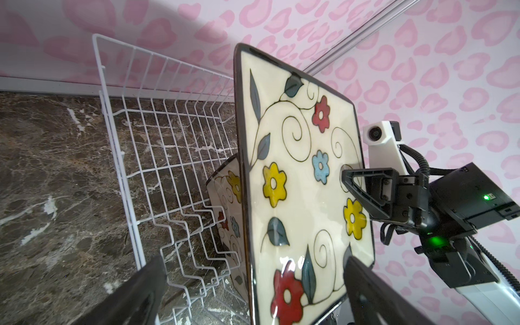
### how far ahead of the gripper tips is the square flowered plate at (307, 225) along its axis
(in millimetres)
65 millimetres

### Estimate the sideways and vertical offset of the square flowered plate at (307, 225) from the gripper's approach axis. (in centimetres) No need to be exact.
5 centimetres to the right, 4 centimetres down

